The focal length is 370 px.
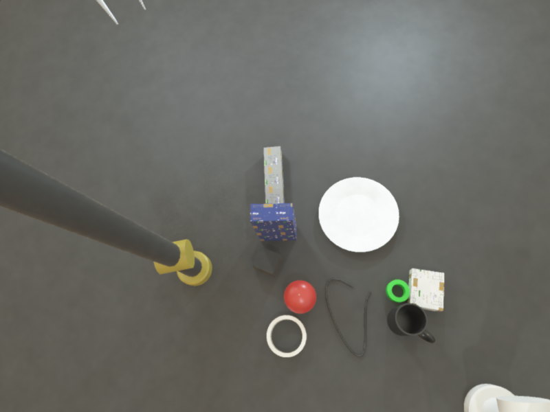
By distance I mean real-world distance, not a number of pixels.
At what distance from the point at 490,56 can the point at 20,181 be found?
1.223 meters

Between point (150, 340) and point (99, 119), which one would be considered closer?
point (150, 340)

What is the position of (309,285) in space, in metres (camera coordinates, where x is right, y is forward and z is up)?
(0.080, 0.859, -0.188)

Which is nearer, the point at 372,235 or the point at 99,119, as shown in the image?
the point at 372,235

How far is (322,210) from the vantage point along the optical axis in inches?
37.82

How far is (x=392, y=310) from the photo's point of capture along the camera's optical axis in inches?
33.19

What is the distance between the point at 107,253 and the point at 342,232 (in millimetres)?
634

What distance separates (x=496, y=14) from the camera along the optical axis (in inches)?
44.72

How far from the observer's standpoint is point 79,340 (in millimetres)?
927

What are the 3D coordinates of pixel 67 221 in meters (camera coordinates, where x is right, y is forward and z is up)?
(-0.244, 0.432, -0.018)

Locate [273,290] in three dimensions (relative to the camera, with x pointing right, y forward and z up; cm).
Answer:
(-0.4, 92.0, -21.1)

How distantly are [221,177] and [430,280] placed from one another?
60.5cm

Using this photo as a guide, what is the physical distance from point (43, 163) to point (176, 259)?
0.664m

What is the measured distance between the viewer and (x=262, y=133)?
1.077 metres

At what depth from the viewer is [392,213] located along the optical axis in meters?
0.940

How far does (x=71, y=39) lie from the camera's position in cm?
128.7

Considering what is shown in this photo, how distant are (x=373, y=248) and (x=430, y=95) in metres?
0.499

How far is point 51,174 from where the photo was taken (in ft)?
3.625

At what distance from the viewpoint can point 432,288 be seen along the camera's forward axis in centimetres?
85.5

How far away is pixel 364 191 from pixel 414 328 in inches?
14.05
